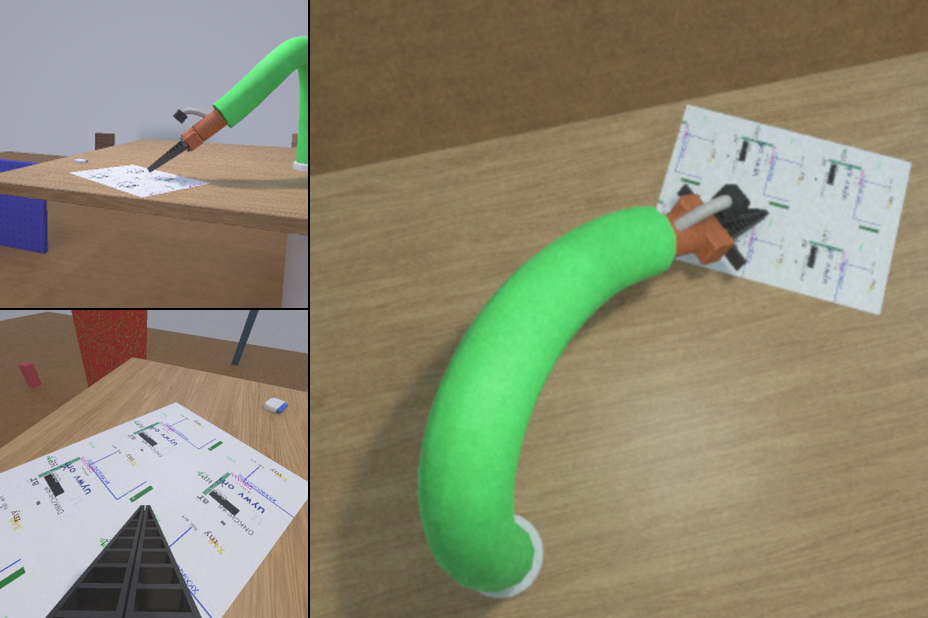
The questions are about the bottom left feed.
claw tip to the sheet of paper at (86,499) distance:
61 mm
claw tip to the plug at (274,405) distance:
276 mm
